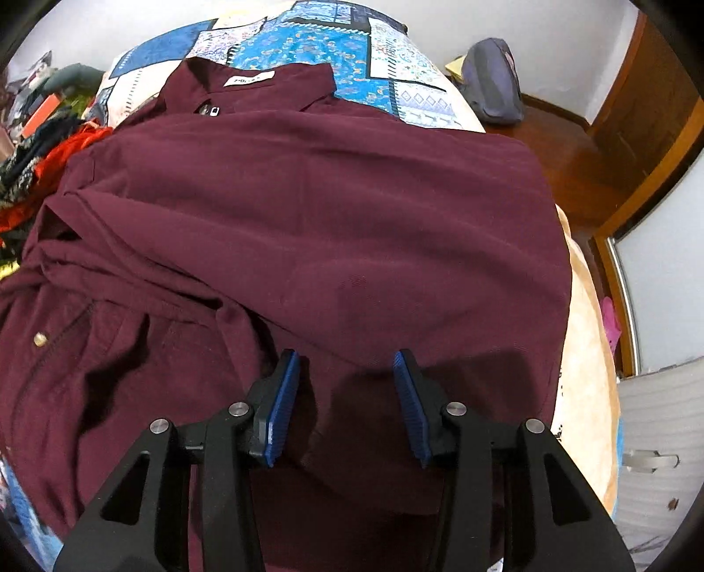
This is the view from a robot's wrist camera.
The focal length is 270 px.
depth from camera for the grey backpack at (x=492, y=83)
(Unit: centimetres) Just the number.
78.5
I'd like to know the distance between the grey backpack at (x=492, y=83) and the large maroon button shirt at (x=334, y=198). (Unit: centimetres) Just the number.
125.9
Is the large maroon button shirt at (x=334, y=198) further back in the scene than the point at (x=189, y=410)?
Yes
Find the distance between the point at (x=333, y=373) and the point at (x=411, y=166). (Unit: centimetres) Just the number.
11.9
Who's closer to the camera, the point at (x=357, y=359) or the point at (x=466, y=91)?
point at (x=357, y=359)
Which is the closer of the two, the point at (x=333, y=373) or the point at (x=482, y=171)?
point at (x=333, y=373)
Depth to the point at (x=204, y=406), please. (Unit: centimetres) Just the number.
10.2
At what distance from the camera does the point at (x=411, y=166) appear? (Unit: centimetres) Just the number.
14.1
